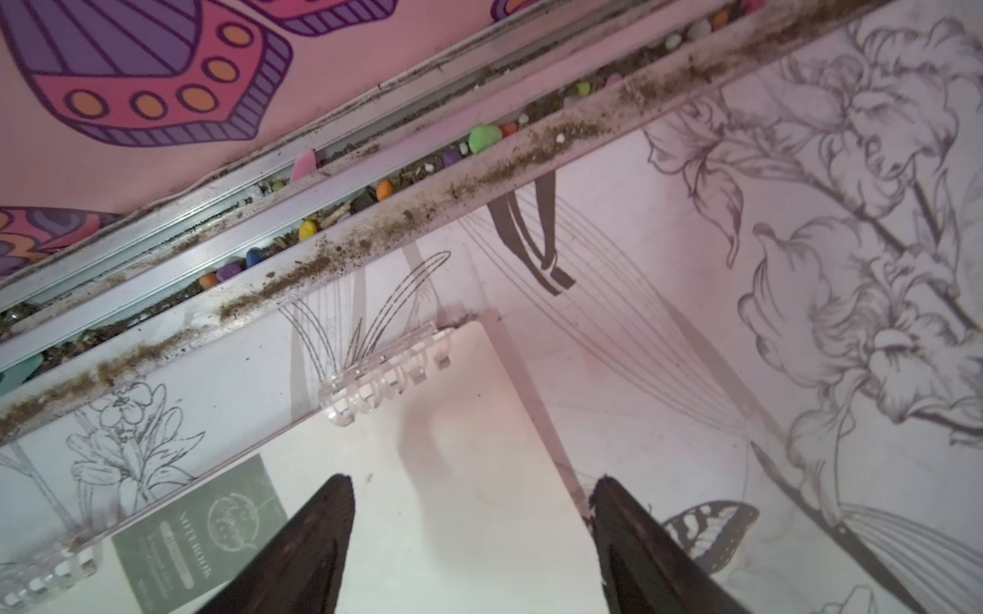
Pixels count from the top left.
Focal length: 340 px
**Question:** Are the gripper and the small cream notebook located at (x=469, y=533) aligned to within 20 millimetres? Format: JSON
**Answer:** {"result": false}

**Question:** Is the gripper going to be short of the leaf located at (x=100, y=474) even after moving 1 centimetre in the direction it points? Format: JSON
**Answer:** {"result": true}

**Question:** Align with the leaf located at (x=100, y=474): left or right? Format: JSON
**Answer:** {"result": "left"}

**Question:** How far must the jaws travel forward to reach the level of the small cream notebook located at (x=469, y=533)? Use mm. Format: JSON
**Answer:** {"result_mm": 11}

